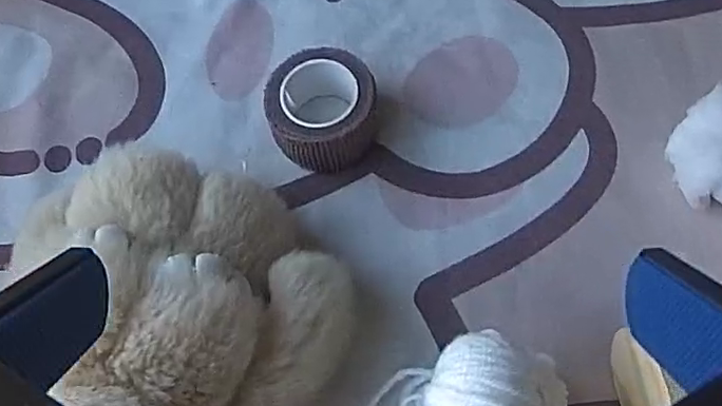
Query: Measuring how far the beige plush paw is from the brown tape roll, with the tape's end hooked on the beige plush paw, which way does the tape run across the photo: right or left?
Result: right
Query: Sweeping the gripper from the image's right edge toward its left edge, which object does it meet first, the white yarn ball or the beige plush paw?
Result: the white yarn ball
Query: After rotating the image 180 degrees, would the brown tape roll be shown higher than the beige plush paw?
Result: no
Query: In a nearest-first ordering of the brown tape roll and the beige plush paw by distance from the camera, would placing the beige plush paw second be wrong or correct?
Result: wrong
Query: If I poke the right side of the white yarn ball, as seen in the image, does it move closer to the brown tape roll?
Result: yes
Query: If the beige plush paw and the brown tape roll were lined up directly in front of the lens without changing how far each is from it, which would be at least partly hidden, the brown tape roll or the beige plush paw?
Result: the brown tape roll
